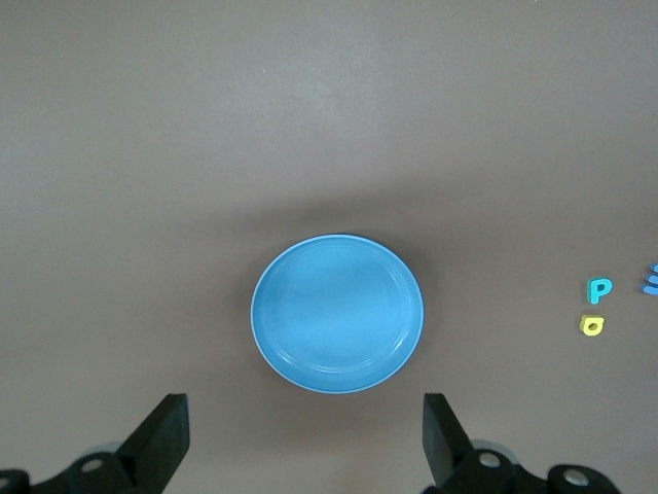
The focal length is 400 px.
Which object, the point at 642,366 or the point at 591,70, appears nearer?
the point at 591,70

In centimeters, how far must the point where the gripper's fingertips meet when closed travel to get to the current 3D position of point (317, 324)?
31.4

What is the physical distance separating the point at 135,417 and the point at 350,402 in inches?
10.95

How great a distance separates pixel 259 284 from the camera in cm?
44.5

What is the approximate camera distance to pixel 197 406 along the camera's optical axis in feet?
1.668

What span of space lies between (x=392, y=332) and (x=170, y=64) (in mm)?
382

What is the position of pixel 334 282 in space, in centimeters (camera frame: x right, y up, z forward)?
(0.3, -3.6, 46.5)

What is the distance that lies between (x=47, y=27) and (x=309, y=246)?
343 mm

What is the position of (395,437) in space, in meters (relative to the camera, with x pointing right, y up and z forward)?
(0.084, -0.248, 0.528)

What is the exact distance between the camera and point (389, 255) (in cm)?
44.4

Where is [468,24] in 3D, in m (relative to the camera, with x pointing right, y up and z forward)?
(0.138, 0.231, 0.402)

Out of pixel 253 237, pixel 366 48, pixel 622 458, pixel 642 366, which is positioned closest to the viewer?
pixel 366 48

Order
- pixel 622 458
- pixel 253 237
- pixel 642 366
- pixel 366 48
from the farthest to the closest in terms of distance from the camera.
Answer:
1. pixel 622 458
2. pixel 642 366
3. pixel 253 237
4. pixel 366 48

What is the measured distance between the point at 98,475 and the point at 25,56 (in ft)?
1.536

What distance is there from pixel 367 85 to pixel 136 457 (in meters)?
0.392

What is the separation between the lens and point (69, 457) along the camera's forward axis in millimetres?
524

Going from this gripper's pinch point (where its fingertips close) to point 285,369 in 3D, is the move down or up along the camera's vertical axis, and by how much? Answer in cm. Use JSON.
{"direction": "down", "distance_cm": 7.9}

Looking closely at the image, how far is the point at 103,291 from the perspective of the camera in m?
0.466

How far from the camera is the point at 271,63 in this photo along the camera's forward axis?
40.8 centimetres

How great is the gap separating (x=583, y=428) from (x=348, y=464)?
32.0 centimetres

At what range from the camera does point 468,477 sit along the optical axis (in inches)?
3.88

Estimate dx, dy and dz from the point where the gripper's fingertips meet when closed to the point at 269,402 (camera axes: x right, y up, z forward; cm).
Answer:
(-7.0, -13.2, 34.5)

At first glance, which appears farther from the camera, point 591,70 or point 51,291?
point 51,291

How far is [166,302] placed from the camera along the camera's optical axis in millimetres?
472

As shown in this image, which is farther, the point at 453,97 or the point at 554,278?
the point at 554,278

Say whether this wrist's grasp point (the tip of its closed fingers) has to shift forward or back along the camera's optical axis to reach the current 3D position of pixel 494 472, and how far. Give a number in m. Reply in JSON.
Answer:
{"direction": "back", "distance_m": 0.065}

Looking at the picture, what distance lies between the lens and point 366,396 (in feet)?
1.675
